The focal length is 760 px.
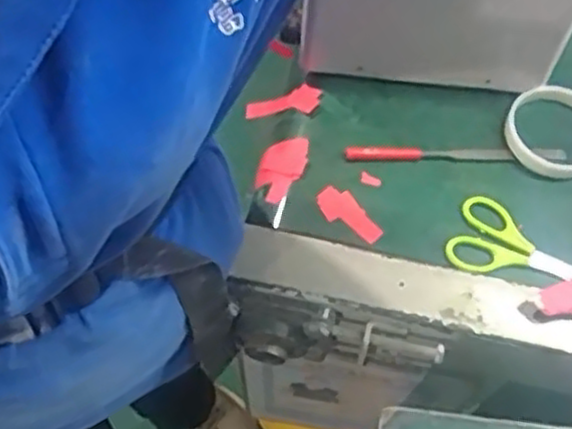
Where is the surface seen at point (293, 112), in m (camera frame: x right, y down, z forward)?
(0.006, -0.086, 0.644)

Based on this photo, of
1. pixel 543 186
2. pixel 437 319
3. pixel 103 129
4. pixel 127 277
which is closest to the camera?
pixel 103 129

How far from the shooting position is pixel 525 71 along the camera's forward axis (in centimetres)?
63.1

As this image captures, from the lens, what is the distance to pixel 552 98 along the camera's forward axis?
0.638m

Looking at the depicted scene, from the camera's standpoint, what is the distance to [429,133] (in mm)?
628

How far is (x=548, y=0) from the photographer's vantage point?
56.7cm

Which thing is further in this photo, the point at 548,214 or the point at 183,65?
the point at 548,214

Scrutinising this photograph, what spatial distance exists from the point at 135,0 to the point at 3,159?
67mm

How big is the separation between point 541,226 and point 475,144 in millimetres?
89

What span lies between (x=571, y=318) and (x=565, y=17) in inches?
8.99

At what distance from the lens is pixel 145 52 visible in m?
0.258

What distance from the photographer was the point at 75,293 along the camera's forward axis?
0.424m

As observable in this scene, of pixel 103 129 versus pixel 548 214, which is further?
pixel 548 214

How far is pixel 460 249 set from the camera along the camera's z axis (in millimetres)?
577

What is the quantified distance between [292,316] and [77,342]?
169 mm

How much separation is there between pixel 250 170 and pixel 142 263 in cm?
20.3

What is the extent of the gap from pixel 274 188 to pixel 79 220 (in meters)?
0.338

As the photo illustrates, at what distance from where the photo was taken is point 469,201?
60.1 centimetres

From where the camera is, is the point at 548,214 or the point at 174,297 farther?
the point at 548,214

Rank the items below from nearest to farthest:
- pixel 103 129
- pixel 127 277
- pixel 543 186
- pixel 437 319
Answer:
pixel 103 129 < pixel 127 277 < pixel 437 319 < pixel 543 186

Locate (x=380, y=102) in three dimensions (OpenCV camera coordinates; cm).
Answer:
(8.0, -9.5, 64.1)

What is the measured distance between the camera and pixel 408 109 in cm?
63.6

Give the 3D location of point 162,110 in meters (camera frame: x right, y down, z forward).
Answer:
(-0.043, -0.036, 0.269)
